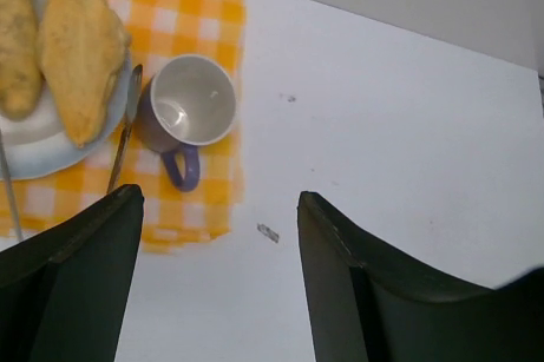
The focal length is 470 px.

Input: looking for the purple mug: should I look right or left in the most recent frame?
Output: Left
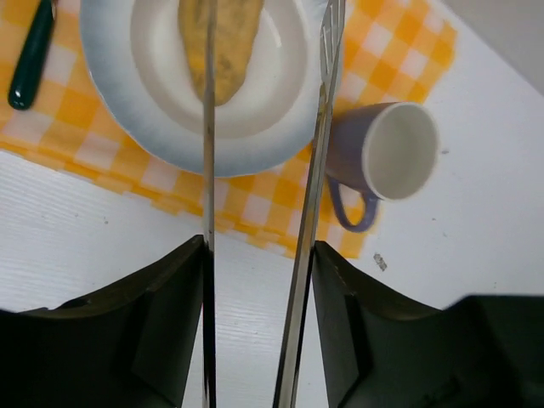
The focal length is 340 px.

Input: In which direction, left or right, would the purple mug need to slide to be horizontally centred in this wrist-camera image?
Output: Left
